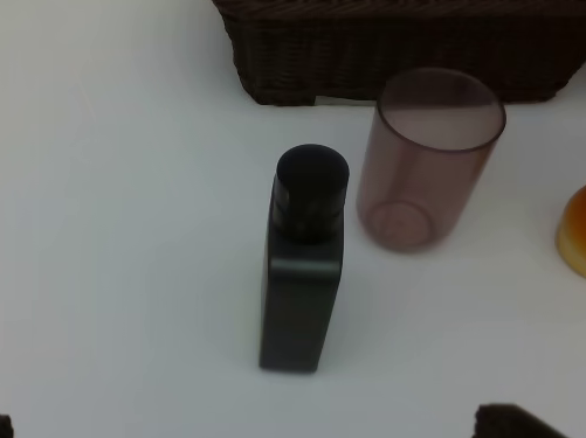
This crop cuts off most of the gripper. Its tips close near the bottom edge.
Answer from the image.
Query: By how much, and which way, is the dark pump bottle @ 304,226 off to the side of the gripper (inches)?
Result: right by 1.3
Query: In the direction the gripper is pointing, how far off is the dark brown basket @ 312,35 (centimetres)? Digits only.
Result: 36.1
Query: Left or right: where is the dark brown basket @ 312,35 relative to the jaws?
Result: right
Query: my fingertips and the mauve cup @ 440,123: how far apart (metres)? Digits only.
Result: 0.319
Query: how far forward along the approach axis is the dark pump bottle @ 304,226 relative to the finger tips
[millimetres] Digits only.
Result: 185
